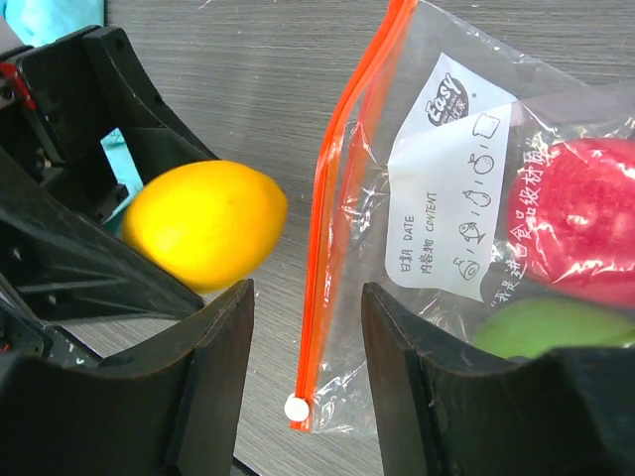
Horizontally, the bag at (446, 198) is offset from the gripper to the right.
The side-to-side move that centers the gripper on the zipper strip at (342, 198) is 1.7 cm to the right.
The axial distance from the jaws to the bag at (446, 198) is 5.2 cm.
Counting only the direction the gripper points, the zipper strip at (342, 198) is ahead of the jaw tips by 6.0 cm.
